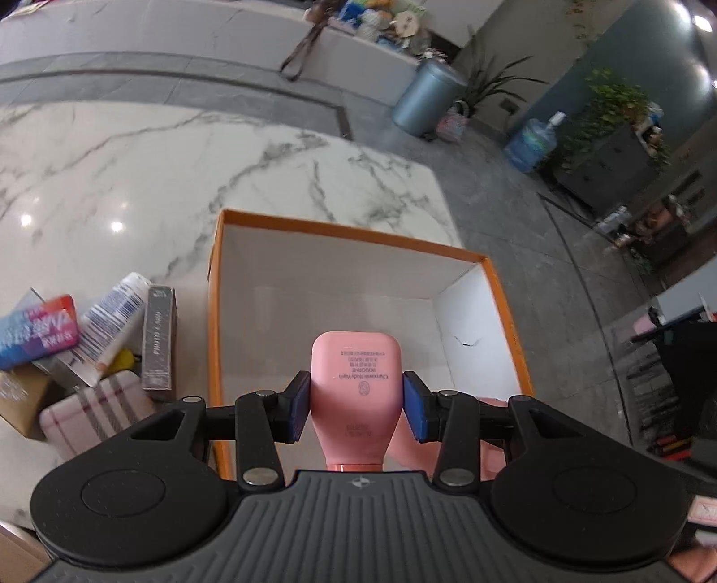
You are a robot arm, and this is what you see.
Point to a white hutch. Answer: I'd need a view that shows the white hutch, and this one doesn't.
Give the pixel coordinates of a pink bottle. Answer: column 356, row 381
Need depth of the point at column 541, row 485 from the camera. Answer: Depth: 51 millimeters.
